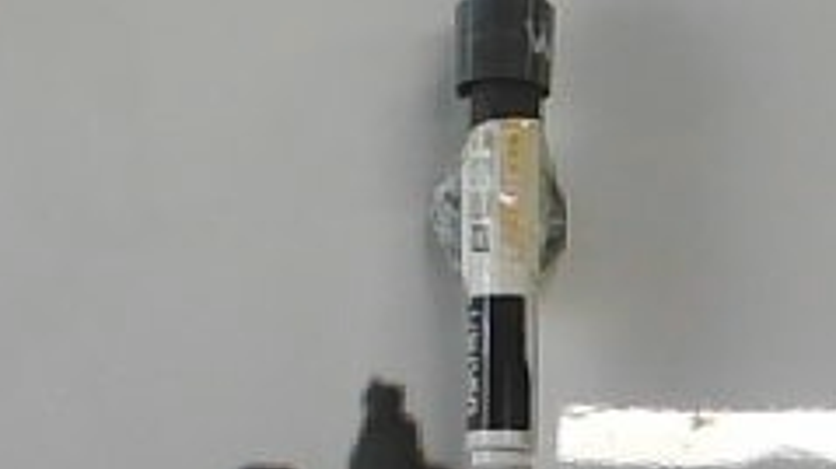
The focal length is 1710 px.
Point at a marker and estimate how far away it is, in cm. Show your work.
Pixel: (508, 197)
Edge pixels: (459, 247), (557, 245)
Size in pixels = √((557 − 459)² + (247 − 245)²) = 98 px
True size ≈ 2.2 cm
Distance = focal length × true size ÷ size in pixels = 1710 × 2.2 ÷ 98 = 38.4 cm
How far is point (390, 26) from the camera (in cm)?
39.9
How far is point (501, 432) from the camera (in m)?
0.348
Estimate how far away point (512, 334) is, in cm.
35.4
